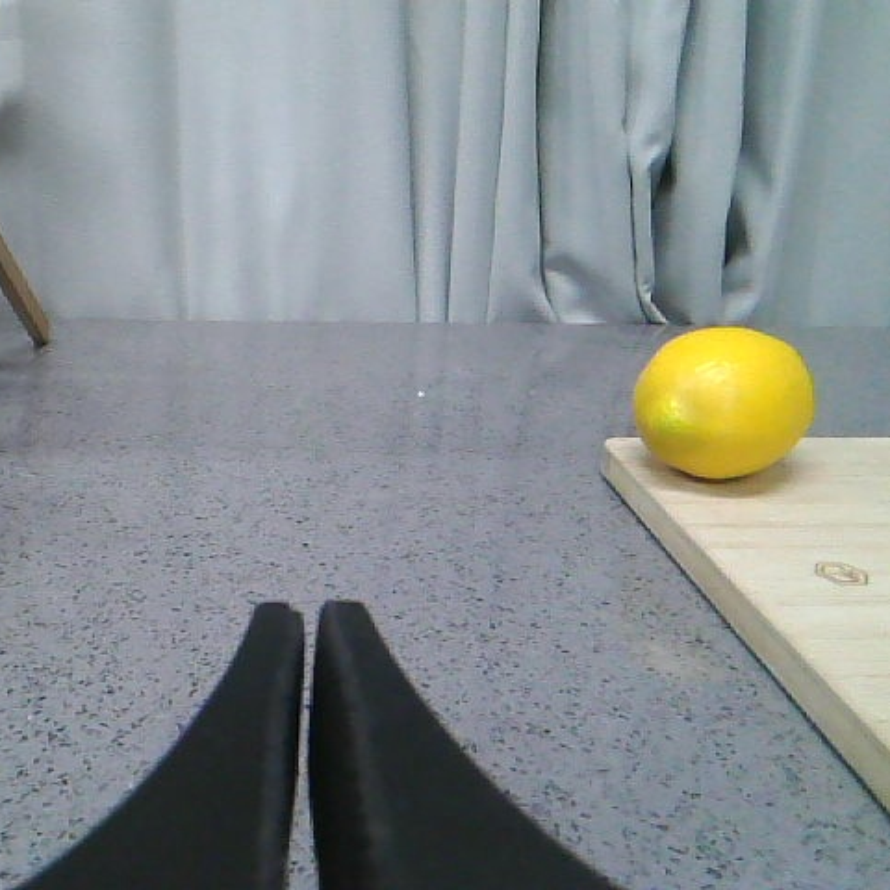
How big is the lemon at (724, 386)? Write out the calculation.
Actual size ≈ 6.5 cm
Edges: (724, 327), (724, 477)
Size in pixels = 477 - 327 = 150 px
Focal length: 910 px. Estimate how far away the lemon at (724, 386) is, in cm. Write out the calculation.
Depth = focal length × actual size / size in pixels = 910 × 6.5 / 150 = 39.4 cm
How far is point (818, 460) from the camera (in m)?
0.426
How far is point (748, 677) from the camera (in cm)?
29.3
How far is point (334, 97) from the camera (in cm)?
71.2
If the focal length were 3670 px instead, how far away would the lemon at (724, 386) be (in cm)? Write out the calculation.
Depth = focal length × actual size / size in pixels = 3670 × 6.5 / 150 = 159.0 cm
